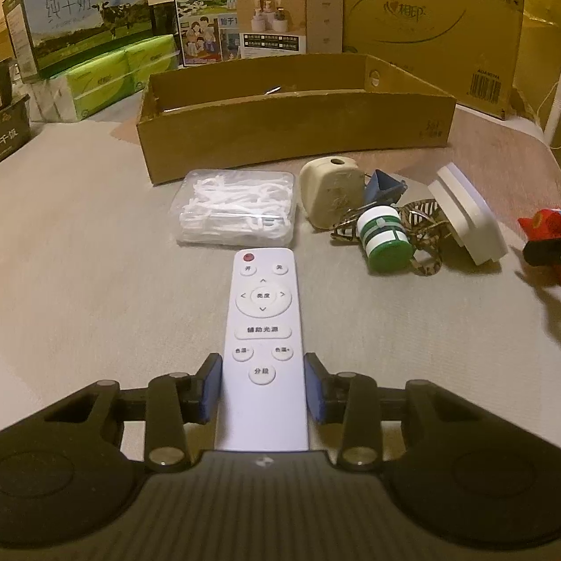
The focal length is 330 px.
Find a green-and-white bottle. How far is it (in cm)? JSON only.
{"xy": [386, 239], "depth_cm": 19.2}
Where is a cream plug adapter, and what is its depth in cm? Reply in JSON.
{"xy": [330, 191], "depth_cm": 21.5}
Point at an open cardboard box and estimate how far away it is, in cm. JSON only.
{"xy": [295, 129], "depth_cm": 27.9}
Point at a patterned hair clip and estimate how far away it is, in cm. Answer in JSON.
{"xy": [423, 248], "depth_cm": 21.4}
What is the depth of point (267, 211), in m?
0.22
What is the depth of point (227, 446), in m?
0.12
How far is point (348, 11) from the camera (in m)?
0.43
